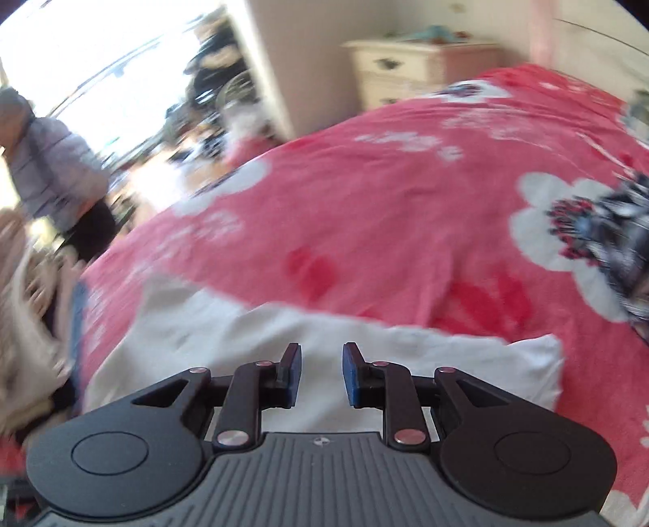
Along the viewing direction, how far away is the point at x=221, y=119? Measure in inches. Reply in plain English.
The z-distance from the camera to the point at x=221, y=119 is 62.8 in.

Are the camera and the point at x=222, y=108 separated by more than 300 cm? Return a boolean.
False

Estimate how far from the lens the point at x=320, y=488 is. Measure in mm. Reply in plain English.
From where the picture was taken, the point at x=320, y=488 is about 43 mm away.

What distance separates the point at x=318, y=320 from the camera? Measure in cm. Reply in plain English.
The depth of the point at x=318, y=320 is 25.8 cm.

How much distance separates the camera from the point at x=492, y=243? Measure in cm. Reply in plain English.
From where the picture was taken, the point at x=492, y=243 is about 29.5 cm away.

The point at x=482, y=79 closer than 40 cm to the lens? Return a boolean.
False

